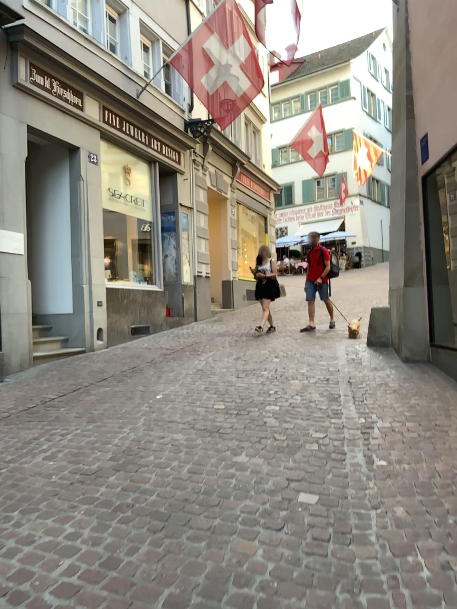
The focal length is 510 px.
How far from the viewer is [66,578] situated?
6.50ft

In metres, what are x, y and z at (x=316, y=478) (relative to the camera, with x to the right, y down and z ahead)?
(0.50, 1.01, 2.87)

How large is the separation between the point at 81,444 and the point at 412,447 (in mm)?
2155

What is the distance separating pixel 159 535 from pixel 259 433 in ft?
4.56

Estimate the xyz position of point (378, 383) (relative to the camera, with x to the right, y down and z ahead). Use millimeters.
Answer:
(1391, 785, 4707)

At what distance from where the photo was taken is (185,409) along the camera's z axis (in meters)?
4.13

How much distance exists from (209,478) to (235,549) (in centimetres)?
71

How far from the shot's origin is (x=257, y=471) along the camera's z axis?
9.73ft

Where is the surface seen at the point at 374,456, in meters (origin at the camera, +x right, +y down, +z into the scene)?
(0.89, 0.97, 3.11)

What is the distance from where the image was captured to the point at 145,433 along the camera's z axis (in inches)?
142

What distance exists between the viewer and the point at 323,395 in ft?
14.6

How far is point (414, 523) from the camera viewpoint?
7.75 ft

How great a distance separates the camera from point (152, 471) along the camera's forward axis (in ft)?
9.77

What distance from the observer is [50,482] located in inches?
112

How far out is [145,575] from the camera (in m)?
2.00
